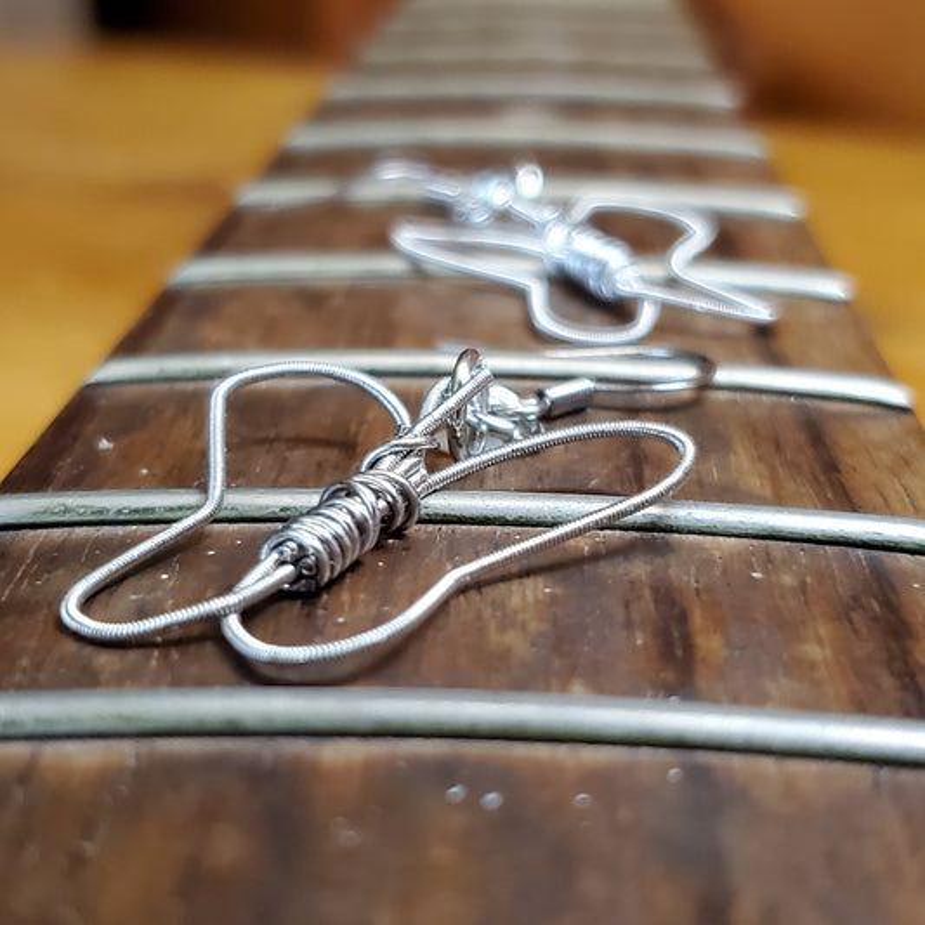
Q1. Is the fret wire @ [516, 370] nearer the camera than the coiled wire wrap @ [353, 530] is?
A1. No

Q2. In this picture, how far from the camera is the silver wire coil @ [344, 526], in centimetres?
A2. 9.8 centimetres

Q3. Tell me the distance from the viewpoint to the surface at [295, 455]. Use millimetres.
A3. 115 millimetres

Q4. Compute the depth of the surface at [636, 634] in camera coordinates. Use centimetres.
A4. 9.8 centimetres

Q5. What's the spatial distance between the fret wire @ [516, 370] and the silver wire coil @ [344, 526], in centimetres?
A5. 3.5 centimetres

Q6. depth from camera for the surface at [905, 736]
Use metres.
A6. 0.092 metres

